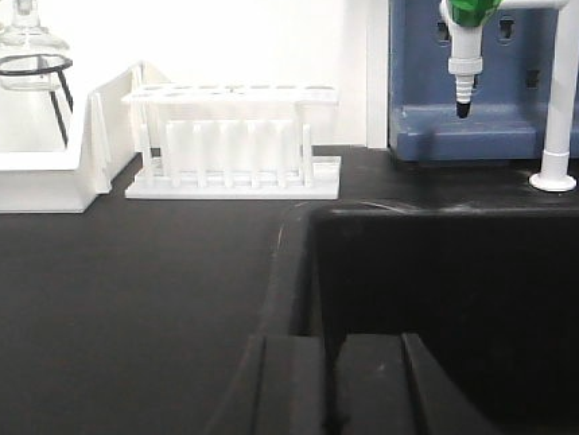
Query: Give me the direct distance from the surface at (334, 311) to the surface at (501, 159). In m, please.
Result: 0.253
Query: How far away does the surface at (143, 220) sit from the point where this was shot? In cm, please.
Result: 63.8
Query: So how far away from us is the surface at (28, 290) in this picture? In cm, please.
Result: 53.2
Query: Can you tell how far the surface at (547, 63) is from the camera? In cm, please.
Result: 75.3
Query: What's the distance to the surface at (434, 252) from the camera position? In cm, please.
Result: 64.3
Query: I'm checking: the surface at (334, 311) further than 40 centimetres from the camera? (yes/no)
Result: yes
